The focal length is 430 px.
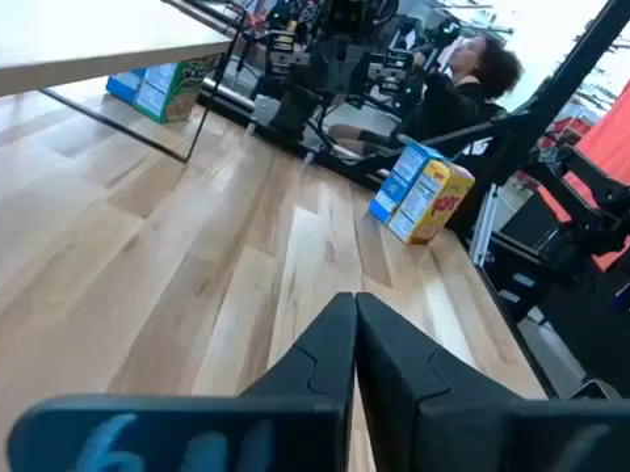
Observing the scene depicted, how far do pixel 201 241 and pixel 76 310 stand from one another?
0.14m

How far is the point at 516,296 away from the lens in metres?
0.88

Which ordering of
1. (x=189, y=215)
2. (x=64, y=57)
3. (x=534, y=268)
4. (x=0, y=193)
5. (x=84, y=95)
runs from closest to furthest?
1. (x=64, y=57)
2. (x=0, y=193)
3. (x=189, y=215)
4. (x=84, y=95)
5. (x=534, y=268)

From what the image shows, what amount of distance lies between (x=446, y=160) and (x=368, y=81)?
16.3 centimetres

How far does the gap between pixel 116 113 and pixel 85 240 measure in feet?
0.88

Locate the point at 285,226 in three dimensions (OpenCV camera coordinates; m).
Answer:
(-0.034, -0.011, 0.495)

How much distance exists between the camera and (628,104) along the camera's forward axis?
3164 mm

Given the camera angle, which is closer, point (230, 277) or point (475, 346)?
point (230, 277)

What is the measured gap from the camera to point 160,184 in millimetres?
439

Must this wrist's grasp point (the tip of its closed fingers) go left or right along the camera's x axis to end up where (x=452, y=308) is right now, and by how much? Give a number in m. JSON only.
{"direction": "right", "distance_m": 0.158}

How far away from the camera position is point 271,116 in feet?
2.40

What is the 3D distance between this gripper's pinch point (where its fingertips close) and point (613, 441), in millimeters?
75

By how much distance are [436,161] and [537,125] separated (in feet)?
0.83

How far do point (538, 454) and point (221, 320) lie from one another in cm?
29.9

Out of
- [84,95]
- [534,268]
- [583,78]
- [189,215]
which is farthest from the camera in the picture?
[534,268]

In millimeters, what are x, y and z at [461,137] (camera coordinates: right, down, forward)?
(251, -170, 725)

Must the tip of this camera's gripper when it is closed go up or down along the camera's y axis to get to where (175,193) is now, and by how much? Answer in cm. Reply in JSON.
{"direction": "up", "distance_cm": 6.4}

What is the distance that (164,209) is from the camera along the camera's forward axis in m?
0.40

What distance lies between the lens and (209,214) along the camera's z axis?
0.44 m

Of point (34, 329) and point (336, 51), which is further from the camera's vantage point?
point (336, 51)

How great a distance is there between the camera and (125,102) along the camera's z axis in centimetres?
56.4

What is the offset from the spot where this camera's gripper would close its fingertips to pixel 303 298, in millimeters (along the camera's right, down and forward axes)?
(-22, 38, 284)

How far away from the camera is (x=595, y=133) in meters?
3.35

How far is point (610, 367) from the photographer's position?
2.52 meters

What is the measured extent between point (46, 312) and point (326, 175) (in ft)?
1.71

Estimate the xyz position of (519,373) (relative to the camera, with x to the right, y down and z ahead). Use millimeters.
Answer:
(227, 153, 466)

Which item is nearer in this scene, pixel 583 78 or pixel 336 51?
pixel 336 51
